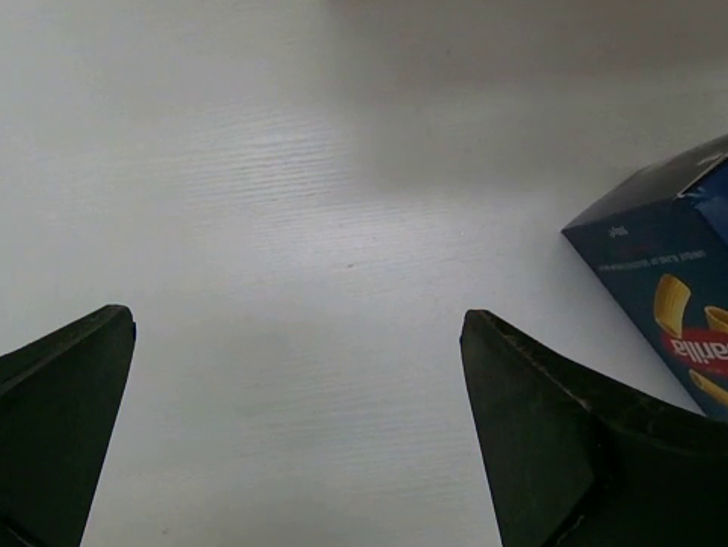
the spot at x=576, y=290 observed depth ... 43 cm
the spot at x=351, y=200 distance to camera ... 42 cm
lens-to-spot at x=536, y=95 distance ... 43 cm
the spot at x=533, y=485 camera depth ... 10 cm
